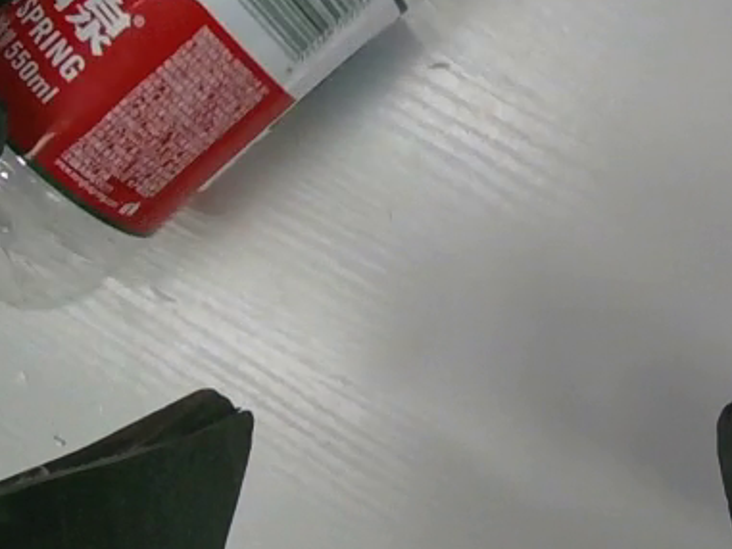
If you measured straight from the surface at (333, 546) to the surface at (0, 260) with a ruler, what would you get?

That's roughly 13.6cm.

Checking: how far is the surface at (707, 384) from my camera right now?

Approximately 24.5cm.

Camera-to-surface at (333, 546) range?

Somewhere near 26.6cm.

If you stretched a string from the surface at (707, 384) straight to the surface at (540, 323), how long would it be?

Just about 5.6cm.

